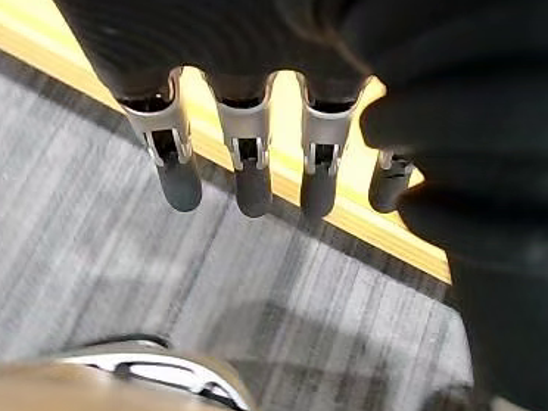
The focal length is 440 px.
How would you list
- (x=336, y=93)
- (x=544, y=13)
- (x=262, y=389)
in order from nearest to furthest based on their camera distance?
(x=544, y=13), (x=336, y=93), (x=262, y=389)

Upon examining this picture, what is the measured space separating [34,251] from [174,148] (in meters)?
0.49

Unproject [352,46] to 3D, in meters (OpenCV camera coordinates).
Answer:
(0.011, -0.022, 0.067)

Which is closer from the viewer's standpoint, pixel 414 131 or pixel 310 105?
pixel 414 131

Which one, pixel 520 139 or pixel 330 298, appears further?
pixel 330 298

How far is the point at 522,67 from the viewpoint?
0.05 metres

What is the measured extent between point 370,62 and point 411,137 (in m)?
0.01

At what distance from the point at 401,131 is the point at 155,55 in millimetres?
51

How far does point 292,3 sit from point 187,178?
9.4 centimetres

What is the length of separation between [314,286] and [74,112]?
14.67 inches

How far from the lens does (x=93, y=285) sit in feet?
1.80

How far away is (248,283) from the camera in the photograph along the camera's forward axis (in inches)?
22.40

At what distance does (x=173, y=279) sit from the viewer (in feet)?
1.84

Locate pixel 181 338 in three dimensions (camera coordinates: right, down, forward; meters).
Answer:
(-0.114, 0.164, 0.543)

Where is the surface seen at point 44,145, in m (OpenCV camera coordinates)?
(-0.279, -0.070, 0.587)

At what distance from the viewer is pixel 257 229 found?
594 millimetres

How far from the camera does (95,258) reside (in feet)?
1.83

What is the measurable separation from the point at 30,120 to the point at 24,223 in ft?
0.42

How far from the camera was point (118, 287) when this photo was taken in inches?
21.70

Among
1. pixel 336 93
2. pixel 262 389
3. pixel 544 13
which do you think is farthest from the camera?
pixel 262 389

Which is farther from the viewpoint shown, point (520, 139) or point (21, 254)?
point (21, 254)

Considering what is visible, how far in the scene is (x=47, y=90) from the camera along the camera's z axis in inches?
23.73

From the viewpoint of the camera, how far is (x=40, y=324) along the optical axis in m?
0.53
